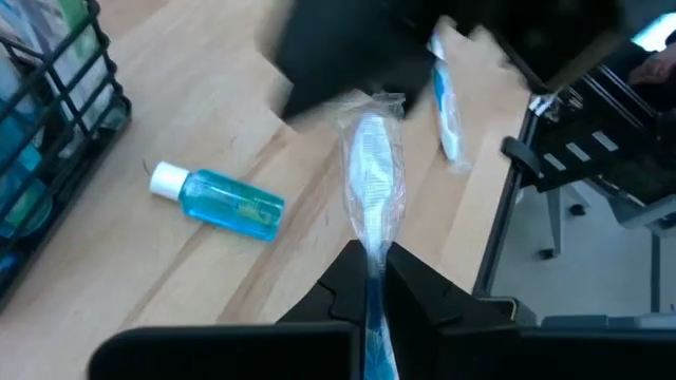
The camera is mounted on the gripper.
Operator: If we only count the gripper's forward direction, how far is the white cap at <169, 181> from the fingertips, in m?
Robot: ~0.117 m
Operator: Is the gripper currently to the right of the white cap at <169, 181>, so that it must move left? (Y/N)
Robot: Y
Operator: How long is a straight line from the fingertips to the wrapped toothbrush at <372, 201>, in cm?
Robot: ~1.7 cm
